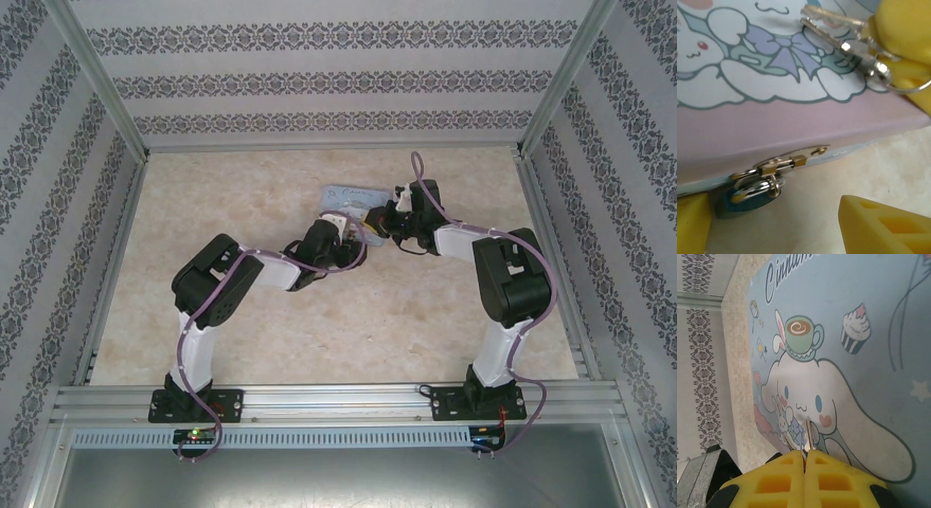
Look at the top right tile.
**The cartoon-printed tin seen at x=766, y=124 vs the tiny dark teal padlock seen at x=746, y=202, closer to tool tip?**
The tiny dark teal padlock.

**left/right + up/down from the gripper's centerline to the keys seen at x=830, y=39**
0.016 m right, 0.069 m up.

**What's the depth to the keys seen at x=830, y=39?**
~0.062 m.

